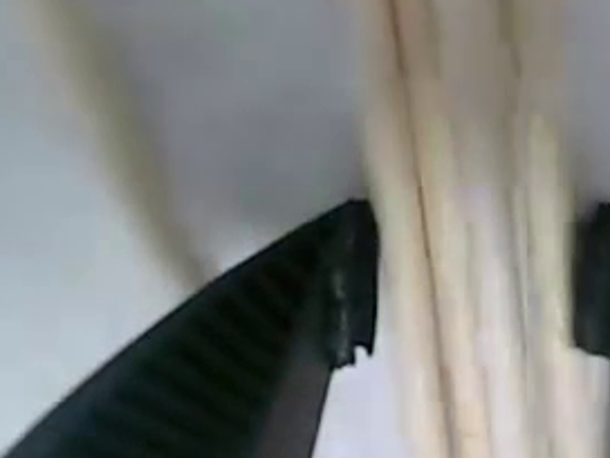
Input: Determine whether the surface at x=566, y=380 is positioned at a distance of less than 5.9 cm from the camera.
Output: No
Input: From the camera, how far is the surface at x=158, y=416?
Output: 10.0 cm
Input: Checking: how far is the surface at x=247, y=373 from my camera right now?
Output: 10.4 cm
Input: Checking: how far is the surface at x=229, y=165 from my camera right now?
Output: 12.0 cm
